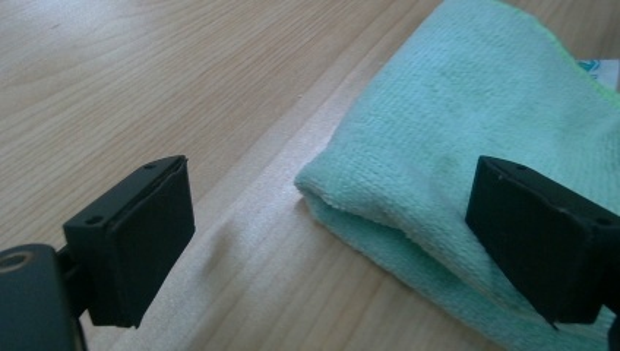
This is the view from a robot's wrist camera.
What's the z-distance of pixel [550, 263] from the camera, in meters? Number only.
0.066
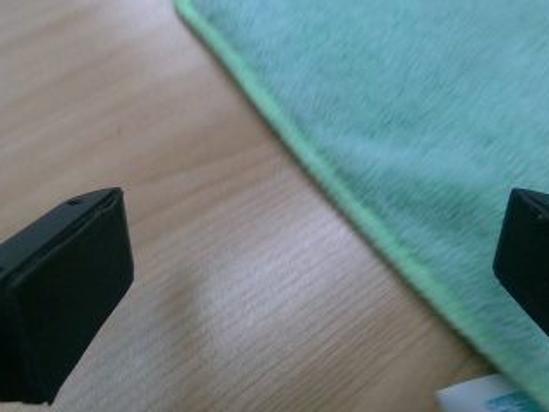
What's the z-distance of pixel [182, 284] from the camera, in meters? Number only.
0.118
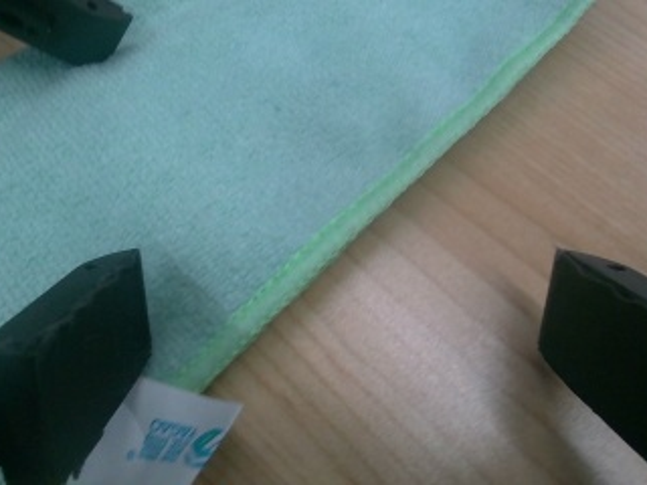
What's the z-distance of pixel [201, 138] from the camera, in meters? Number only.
0.121
